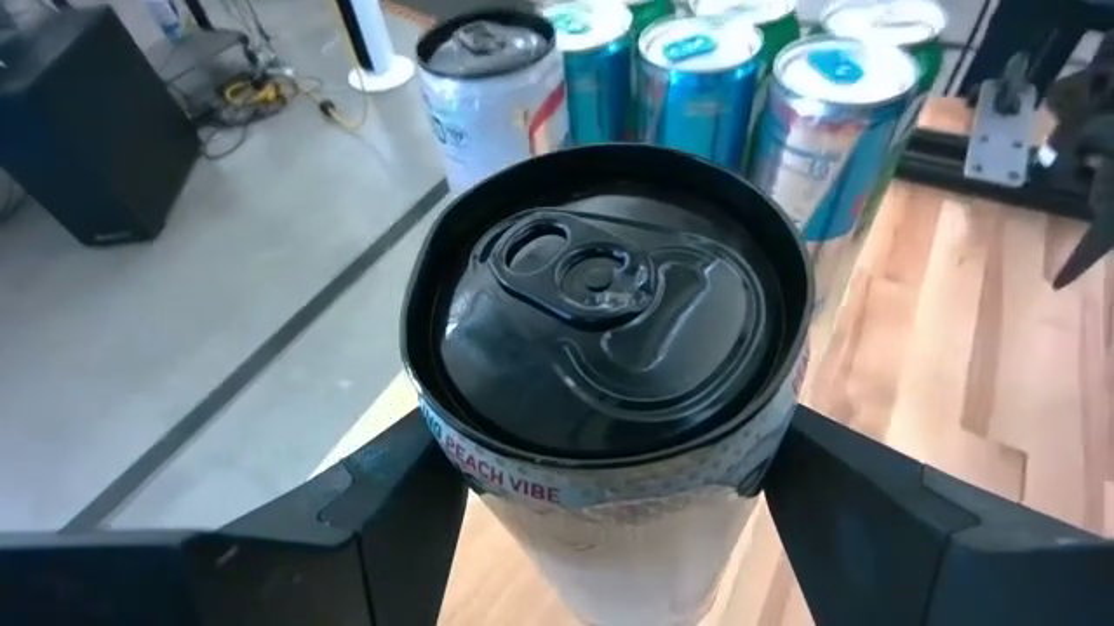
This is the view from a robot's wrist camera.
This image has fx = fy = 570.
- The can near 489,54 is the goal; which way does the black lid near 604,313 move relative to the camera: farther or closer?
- Farther
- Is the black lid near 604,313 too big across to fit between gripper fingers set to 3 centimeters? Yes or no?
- Yes
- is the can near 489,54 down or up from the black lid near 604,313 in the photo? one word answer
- Up
